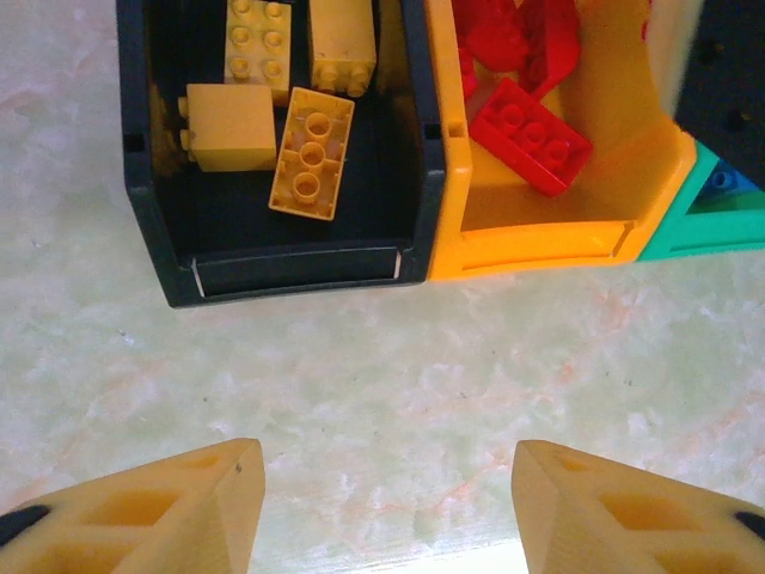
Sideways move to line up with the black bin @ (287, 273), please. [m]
Left: 0.047 m.

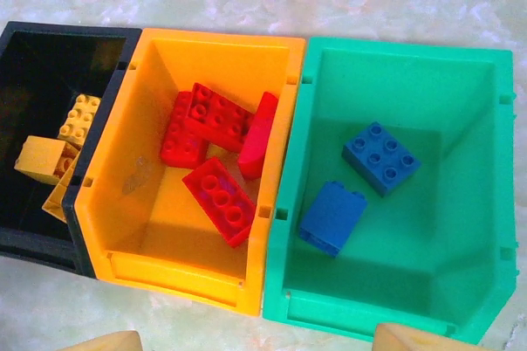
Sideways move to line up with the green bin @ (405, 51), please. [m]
Right: 0.094 m.

